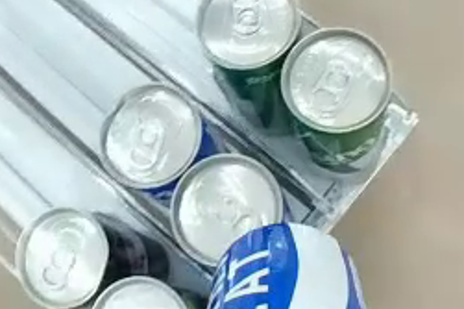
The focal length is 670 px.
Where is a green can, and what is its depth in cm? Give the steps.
Location: (337, 86)
Endpoints: (285, 99), (389, 99)
Size in pixels = 389 - 285 = 104 px
True size: about 4.8 cm
Depth = focal length * true size / size in pixels = 670 * 4.8 / 104 = 30.9 cm
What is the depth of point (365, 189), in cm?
43.9
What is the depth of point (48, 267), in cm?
32.3
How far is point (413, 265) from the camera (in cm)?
43.1
